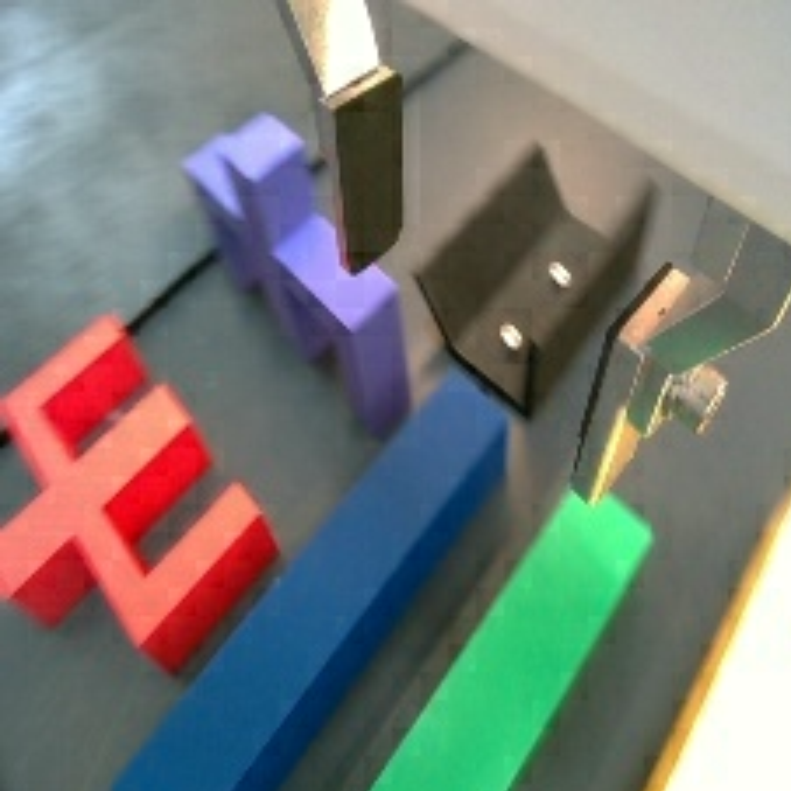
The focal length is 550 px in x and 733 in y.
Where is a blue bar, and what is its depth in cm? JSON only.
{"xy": [211, 771], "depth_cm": 20.5}
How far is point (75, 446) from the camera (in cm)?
32.1
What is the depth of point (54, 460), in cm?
28.1
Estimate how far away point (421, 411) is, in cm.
27.0
